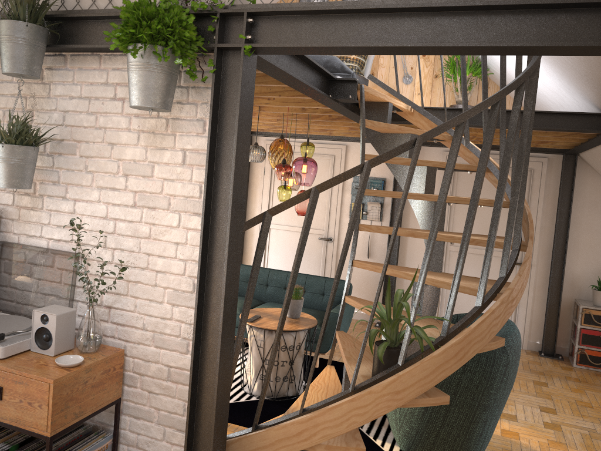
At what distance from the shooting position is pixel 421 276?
7.85ft

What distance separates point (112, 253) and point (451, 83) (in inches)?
202

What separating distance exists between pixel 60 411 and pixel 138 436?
1.64ft

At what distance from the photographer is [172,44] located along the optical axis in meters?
2.09

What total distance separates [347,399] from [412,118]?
2.62 metres

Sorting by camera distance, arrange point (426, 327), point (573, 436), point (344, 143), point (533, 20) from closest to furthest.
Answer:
point (533, 20)
point (426, 327)
point (573, 436)
point (344, 143)

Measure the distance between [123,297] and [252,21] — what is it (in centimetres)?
140

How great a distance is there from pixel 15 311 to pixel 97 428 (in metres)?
0.73

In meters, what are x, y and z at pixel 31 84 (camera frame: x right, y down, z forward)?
(-1.36, -0.60, 2.64)

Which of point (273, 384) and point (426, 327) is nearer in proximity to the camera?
point (426, 327)

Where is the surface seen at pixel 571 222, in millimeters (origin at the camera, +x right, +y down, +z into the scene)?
(3160, 227, 6067)

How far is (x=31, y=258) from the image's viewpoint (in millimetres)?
2646

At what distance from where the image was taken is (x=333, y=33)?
2.06 metres

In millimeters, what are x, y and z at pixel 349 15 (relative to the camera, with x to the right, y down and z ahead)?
(192, -735, 2037)

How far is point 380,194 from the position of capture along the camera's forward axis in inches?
132

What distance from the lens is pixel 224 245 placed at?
2.24 m

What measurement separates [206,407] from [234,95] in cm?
137

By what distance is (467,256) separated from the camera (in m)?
6.46

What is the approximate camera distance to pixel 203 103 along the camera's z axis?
90.9 inches

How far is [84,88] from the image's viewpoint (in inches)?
99.5

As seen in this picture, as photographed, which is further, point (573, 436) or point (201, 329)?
point (573, 436)

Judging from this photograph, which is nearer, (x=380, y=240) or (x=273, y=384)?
(x=273, y=384)

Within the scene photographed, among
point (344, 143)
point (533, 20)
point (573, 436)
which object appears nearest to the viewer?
point (533, 20)
